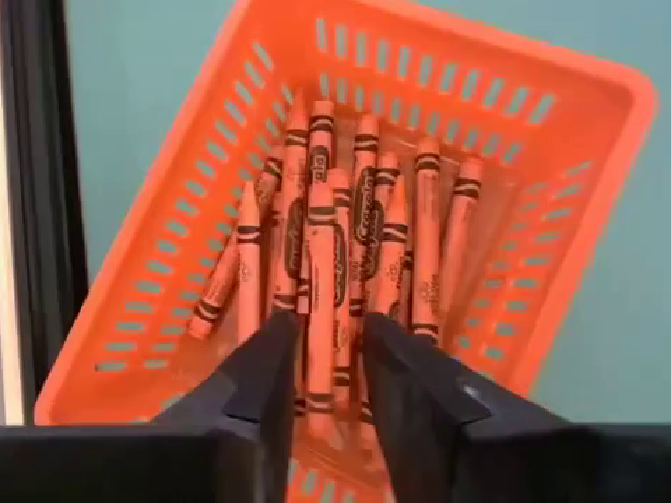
How far must the arm move sideways so the gripper is aligned with the orange bin at (414, 74) in centimeters?
right 3.3 cm

Q: how far are the fingertips from the orange-red crayon at (467, 186) in centimeters?
9.8 cm

Advance the TCP 9.2 cm along its approach direction: would it remain short of the orange bin at (414, 74)?
no

